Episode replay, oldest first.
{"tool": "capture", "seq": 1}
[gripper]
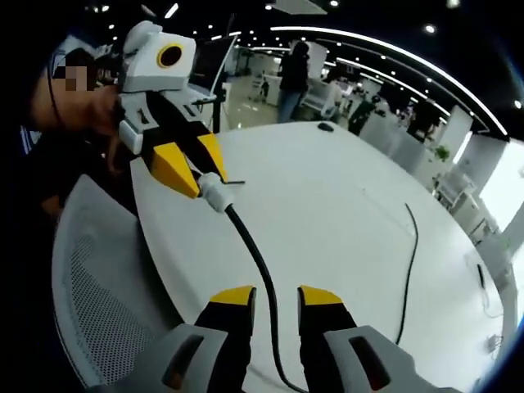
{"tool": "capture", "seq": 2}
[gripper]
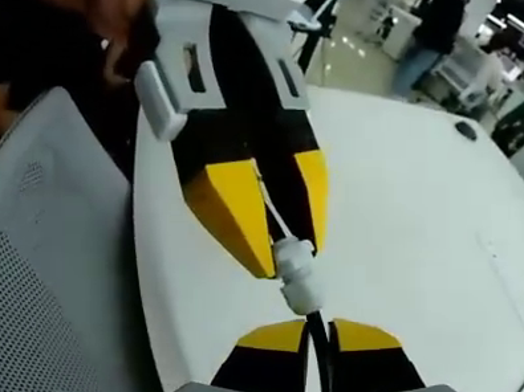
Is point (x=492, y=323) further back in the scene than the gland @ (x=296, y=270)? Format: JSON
{"value": true}
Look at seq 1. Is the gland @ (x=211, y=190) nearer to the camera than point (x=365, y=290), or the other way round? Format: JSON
{"value": "gland @ (x=211, y=190)"}
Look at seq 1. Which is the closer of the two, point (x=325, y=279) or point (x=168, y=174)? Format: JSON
{"value": "point (x=168, y=174)"}
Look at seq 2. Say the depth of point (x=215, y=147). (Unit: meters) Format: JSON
{"value_m": 0.101}
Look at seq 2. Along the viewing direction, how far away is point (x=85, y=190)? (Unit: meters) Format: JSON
{"value_m": 0.260}
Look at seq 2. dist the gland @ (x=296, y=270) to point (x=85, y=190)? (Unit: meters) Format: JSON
{"value_m": 0.257}
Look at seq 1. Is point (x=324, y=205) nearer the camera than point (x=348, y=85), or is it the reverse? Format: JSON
{"value": "point (x=324, y=205)"}
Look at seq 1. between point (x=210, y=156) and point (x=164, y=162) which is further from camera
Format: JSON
{"value": "point (x=210, y=156)"}
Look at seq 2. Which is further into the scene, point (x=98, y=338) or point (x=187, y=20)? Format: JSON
{"value": "point (x=98, y=338)"}
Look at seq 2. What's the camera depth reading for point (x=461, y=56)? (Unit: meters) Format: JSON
{"value_m": 1.959}
